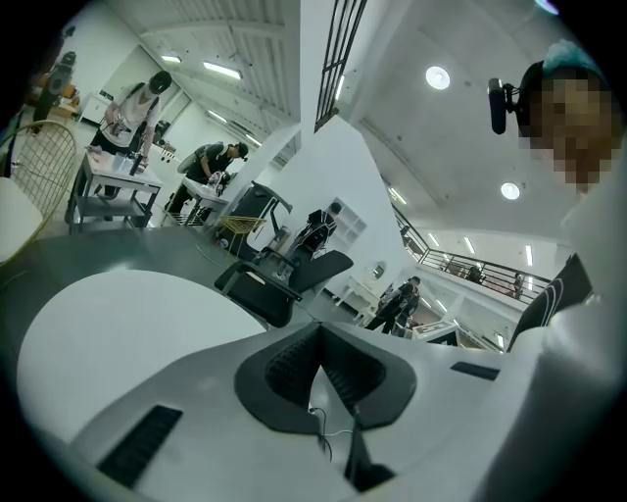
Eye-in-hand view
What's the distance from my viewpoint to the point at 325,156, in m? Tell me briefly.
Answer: Along the camera's viewing axis, the point at 325,156 is 3.067 m out.
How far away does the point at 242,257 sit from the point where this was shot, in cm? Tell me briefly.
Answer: The point at 242,257 is at a depth of 200.5 cm.
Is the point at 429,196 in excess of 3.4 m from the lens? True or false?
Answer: True.
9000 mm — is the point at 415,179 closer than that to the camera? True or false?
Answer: True.
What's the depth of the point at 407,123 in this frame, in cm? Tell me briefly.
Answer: In camera coordinates, the point at 407,123 has a depth of 373.9 cm.
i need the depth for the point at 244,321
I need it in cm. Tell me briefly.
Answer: The range from the camera to the point at 244,321 is 34.9 cm.
